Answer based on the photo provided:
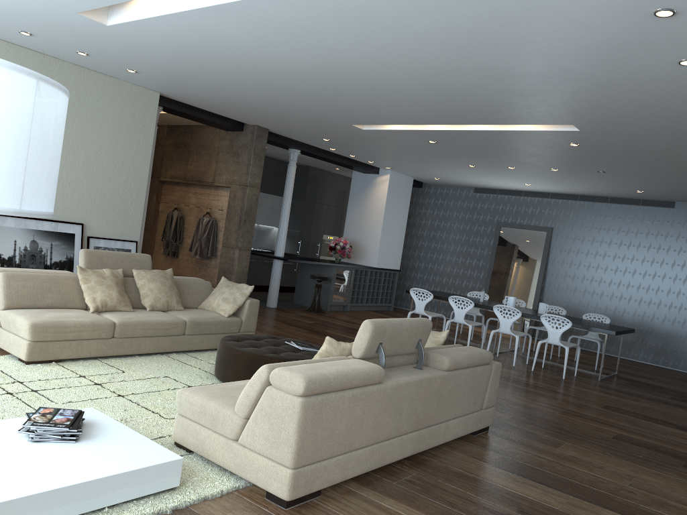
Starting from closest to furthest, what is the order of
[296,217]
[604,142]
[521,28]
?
1. [521,28]
2. [604,142]
3. [296,217]

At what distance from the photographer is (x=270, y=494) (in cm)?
314

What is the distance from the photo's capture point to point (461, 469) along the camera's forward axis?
4.04 m

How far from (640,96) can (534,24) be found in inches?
67.9

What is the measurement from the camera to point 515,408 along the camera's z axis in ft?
19.6

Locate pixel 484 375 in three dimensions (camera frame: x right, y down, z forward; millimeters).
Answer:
(1126, 943, 4767)

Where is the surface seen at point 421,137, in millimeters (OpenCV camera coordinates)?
(1091, -1682, 8309)

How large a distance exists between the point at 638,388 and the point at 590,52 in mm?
5582

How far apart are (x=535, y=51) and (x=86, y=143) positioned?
17.7ft

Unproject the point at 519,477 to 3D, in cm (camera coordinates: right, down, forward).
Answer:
(120, 150, 404)

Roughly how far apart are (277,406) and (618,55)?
11.0 ft

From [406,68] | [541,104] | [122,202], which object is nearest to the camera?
[406,68]

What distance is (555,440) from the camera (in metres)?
5.04

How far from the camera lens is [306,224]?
45.9 feet

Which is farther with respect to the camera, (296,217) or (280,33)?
(296,217)

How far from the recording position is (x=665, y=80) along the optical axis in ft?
15.0

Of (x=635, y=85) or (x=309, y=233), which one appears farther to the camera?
(x=309, y=233)

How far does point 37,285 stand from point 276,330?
3.59 m

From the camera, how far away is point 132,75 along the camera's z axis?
282 inches

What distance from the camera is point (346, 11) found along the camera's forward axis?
4.15m

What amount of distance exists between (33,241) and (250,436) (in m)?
4.90

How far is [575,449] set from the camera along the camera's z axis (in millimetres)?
4881

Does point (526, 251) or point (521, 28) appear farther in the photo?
point (526, 251)
